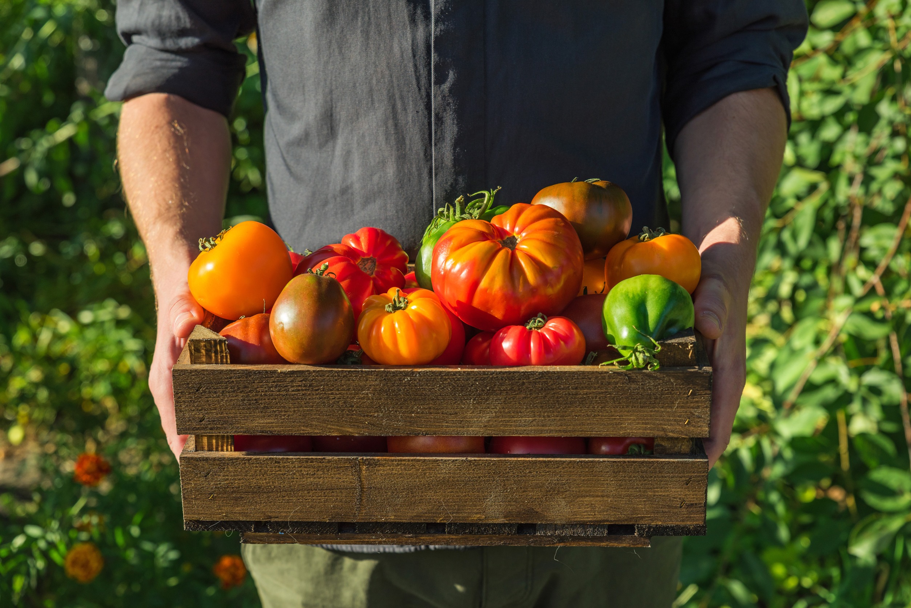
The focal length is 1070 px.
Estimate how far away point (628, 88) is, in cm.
93.1
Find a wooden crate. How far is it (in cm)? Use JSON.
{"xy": [443, 479], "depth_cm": 74.8}
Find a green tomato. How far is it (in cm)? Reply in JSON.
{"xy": [645, 316], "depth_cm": 71.5}
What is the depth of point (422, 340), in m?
0.73
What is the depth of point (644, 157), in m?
0.97
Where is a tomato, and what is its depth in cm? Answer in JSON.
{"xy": [507, 266], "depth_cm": 75.5}
